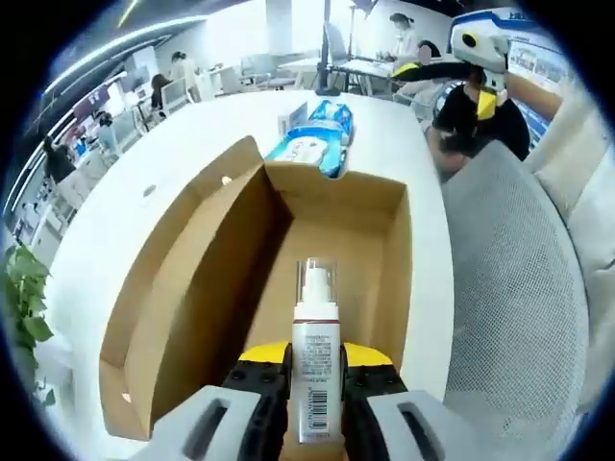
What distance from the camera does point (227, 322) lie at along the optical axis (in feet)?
0.587

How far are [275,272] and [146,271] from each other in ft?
0.604

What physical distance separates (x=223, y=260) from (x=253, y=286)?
0.202 feet

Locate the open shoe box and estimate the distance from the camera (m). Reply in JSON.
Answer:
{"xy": [317, 241], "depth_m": 0.252}

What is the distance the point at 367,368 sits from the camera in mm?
77

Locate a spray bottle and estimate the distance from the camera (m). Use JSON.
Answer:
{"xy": [315, 355], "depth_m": 0.099}

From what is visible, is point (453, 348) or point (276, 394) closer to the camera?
point (276, 394)

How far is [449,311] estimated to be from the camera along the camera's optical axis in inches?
8.04

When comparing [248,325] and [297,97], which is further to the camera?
[297,97]

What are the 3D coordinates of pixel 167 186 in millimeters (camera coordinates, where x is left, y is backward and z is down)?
(320, -330, -137)

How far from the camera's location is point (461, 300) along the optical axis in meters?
0.238

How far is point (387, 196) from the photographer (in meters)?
0.199

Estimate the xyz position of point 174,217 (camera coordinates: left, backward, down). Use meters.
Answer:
(0.210, -0.242, -0.049)

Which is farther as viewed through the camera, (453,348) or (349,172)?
(453,348)

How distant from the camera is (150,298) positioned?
188mm

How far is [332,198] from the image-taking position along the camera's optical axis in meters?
0.222

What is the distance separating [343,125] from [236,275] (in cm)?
35.4

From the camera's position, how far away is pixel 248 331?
0.195m

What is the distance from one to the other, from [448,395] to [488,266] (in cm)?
18.3
